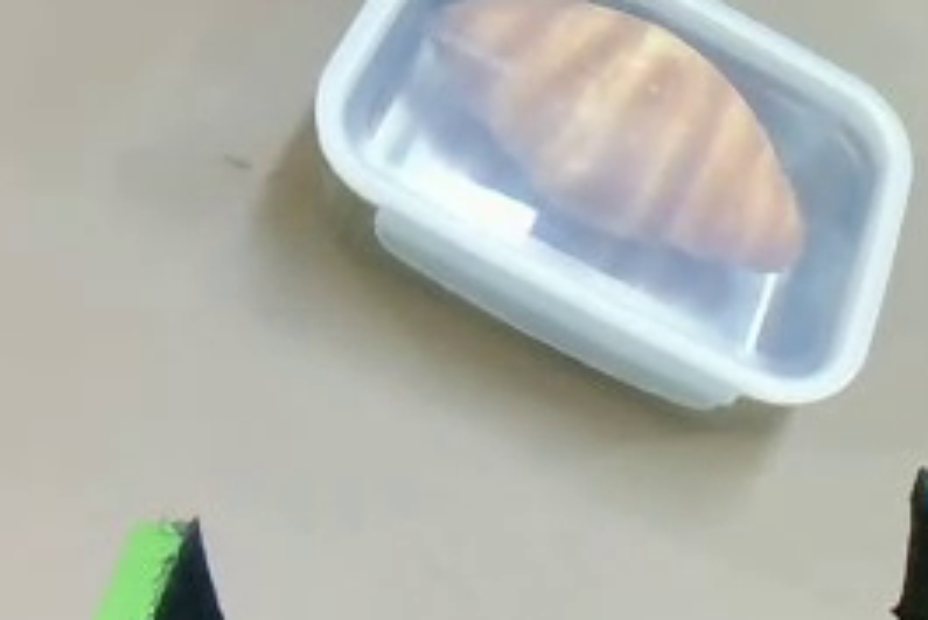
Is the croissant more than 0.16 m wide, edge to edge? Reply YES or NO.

NO

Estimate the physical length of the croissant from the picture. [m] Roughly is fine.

0.14

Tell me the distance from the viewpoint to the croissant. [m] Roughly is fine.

0.42

